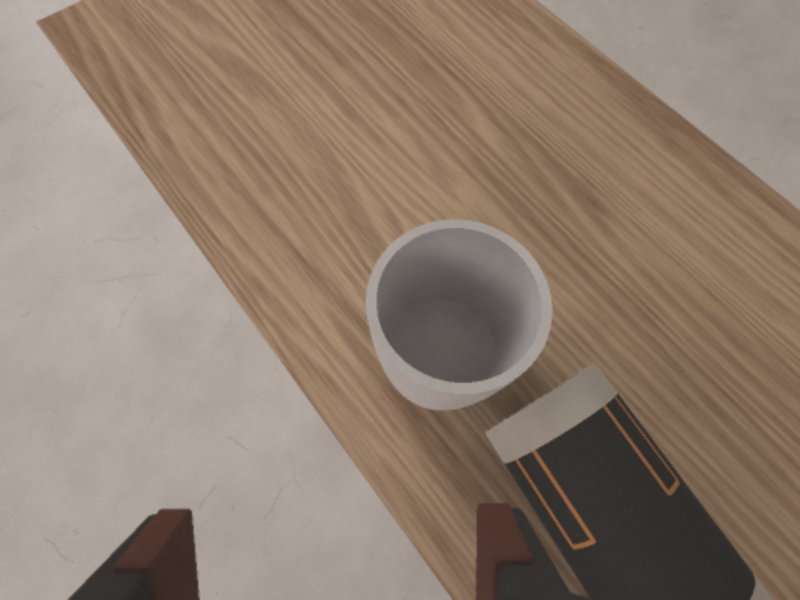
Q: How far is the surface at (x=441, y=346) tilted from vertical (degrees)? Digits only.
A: 90
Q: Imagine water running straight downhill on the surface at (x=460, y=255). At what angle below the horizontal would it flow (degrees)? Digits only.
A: 88
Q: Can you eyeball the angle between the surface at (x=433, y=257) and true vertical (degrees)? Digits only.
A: 2
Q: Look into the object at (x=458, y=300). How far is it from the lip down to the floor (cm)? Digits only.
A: 6.9
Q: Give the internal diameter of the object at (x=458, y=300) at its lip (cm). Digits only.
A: 6.3
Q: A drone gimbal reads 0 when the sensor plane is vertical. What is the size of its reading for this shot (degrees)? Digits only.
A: 69
